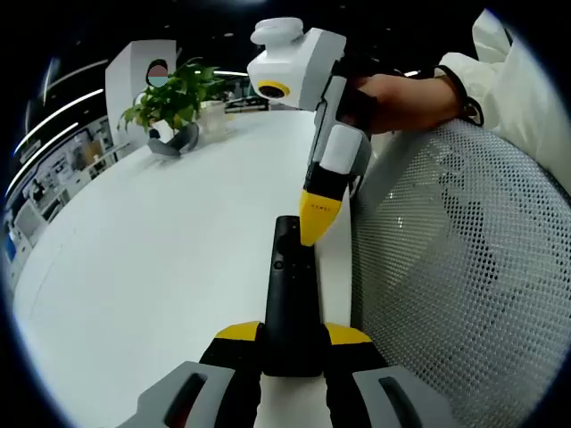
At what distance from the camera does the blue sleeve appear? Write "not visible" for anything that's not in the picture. not visible
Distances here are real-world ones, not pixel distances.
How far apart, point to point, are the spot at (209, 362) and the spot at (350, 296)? 118 mm
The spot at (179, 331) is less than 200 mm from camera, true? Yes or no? Yes
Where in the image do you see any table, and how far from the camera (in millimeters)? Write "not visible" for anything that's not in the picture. (161, 259), 171 mm
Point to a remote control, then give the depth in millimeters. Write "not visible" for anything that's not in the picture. (289, 303), 117 mm
